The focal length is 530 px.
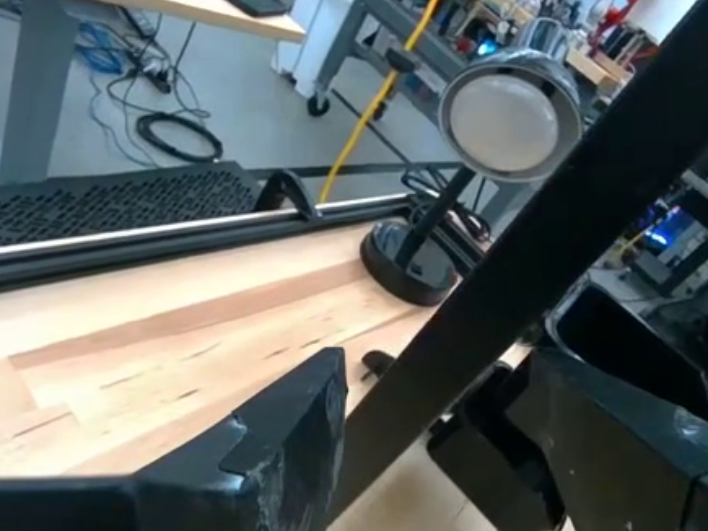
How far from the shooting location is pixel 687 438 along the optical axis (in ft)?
0.20

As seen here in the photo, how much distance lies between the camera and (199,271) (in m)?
0.51

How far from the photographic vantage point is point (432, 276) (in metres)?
0.66

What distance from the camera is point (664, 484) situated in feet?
0.20

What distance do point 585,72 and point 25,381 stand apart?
2.12 meters

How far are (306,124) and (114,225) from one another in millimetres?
2275

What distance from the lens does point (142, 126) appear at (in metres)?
2.08

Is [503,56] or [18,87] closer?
[503,56]

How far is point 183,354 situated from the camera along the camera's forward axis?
43.1cm

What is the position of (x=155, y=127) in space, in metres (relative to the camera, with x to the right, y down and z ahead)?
(-0.772, -0.537, 2.127)

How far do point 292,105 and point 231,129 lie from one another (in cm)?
67.0

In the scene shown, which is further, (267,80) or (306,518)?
(267,80)

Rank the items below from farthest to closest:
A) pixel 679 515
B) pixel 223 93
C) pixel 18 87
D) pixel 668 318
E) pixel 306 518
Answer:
pixel 223 93, pixel 18 87, pixel 668 318, pixel 306 518, pixel 679 515

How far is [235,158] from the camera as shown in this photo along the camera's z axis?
2.27 meters

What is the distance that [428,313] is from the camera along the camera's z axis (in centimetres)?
65.3

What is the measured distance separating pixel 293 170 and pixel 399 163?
3.111 ft

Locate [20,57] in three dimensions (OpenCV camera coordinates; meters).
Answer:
(-0.747, -0.466, 1.240)

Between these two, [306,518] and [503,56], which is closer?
[306,518]

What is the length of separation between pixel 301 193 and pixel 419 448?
0.32 meters

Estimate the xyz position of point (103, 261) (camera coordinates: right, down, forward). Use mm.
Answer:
(-204, -3, 444)

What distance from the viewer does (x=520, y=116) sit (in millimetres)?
458

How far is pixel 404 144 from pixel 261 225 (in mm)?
2973

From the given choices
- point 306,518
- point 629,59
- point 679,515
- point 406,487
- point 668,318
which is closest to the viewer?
point 679,515
